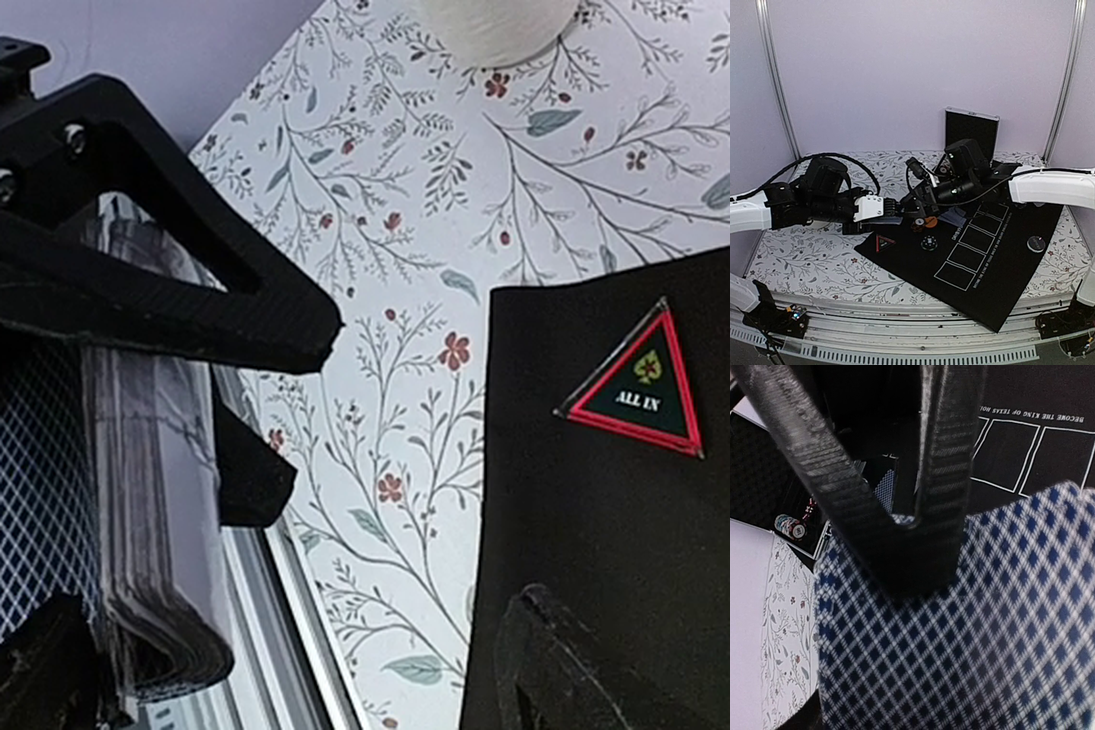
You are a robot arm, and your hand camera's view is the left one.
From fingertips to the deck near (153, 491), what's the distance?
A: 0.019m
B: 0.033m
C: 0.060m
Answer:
B
